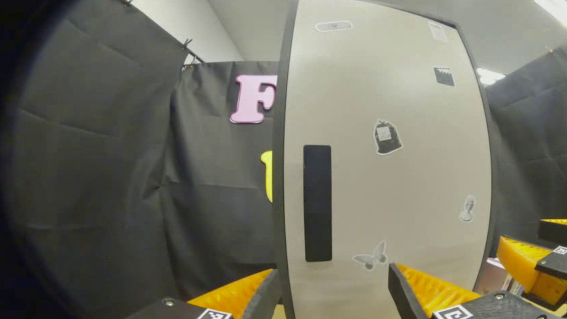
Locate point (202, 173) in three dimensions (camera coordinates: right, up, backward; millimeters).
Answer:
(-372, -71, -937)

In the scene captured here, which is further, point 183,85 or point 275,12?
point 275,12

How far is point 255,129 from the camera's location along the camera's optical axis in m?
1.028

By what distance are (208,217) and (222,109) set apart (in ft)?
1.950

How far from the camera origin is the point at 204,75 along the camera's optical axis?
1.128 meters

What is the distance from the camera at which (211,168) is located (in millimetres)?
948

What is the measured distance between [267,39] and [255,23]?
1.086 feet

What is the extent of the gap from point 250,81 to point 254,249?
3.119 ft

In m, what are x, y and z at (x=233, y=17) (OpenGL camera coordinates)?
(-0.654, 1.733, -1.861)

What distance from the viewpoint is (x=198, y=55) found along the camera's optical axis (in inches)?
53.53

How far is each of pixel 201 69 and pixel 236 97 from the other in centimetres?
35.6

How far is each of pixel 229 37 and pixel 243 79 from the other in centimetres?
159.9

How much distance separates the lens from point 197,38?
1.494 meters

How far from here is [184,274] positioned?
795 mm

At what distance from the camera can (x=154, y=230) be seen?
79.8 centimetres

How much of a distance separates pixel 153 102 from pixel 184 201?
0.562m

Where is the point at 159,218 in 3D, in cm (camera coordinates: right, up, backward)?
(-57.8, -29.6, -83.7)

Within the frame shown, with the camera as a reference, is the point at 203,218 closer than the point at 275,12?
Yes

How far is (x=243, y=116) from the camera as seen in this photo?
3.473 ft

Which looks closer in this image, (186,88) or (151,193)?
(151,193)

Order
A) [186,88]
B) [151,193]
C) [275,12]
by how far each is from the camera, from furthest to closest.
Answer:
[275,12], [186,88], [151,193]

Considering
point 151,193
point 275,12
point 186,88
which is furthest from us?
point 275,12

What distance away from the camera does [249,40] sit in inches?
90.61
